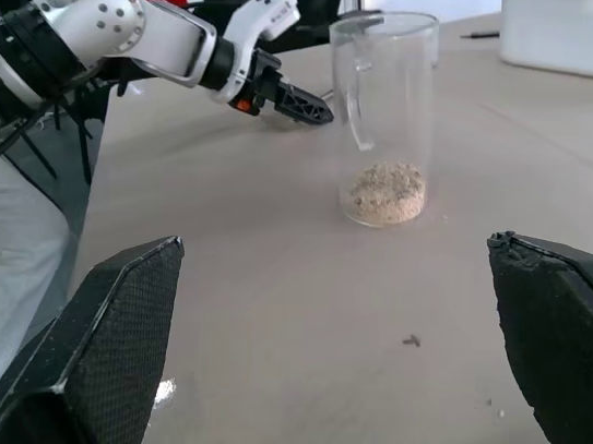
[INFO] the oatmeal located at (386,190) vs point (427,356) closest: Point (427,356).
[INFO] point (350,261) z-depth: 258 mm.
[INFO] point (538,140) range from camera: 351 mm.
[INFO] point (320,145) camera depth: 387 mm.
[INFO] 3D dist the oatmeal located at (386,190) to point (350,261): 57 mm.
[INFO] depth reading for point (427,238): 266 mm.
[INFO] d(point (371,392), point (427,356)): 31 mm.
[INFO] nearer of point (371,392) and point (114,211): Point (371,392).
